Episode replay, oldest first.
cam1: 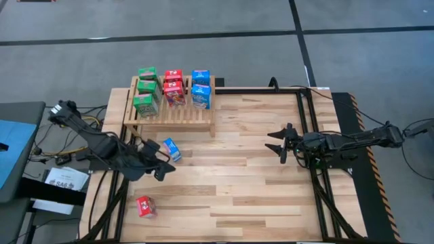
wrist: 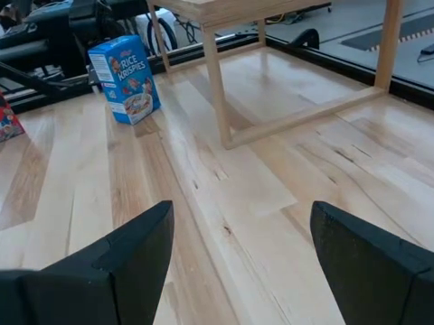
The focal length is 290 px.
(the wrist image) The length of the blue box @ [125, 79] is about 5.1 inches.
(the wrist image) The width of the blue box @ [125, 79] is 3.3 inches.
